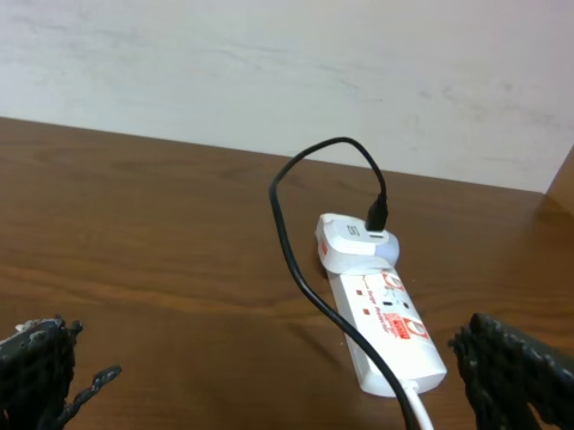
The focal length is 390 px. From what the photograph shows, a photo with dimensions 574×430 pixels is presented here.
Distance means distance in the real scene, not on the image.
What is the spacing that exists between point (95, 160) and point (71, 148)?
49 mm

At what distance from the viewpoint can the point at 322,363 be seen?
0.297 m

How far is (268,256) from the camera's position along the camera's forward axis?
0.393 m

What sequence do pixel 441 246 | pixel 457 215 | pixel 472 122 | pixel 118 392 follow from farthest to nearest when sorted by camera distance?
pixel 472 122 > pixel 457 215 > pixel 441 246 > pixel 118 392

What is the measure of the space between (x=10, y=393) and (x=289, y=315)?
0.896ft

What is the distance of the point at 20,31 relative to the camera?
0.491 meters

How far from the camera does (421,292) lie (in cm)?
40.0

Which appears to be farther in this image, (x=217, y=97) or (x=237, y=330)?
(x=217, y=97)

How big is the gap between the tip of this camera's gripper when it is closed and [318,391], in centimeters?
20.5

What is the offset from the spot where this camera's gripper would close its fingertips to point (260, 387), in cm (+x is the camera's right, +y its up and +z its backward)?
(-1.2, -8.5, -17.2)

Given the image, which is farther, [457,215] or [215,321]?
[457,215]

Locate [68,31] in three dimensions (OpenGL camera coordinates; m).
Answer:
(-0.295, 0.248, -0.499)

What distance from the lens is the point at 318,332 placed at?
322 millimetres

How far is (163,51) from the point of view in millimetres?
527

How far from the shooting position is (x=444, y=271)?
17.35 inches

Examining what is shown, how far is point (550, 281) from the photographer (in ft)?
1.545

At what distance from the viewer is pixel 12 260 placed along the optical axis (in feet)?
1.038

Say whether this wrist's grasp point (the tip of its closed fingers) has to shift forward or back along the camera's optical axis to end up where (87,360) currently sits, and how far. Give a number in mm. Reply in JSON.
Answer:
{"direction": "forward", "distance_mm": 160}

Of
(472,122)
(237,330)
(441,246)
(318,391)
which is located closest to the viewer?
(318,391)

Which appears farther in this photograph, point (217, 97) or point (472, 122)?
point (472, 122)

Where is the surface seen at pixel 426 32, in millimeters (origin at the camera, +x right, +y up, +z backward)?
(195, 257, -557)

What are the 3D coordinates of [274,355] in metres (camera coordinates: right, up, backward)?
(-0.010, -0.106, -0.293)

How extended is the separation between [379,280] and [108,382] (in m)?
0.233

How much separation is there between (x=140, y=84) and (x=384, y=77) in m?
0.357

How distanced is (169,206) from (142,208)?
0.098 ft

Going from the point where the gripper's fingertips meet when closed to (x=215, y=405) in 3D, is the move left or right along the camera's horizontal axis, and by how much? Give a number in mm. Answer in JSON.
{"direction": "left", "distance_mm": 39}

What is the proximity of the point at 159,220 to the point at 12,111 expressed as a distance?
34.0 cm
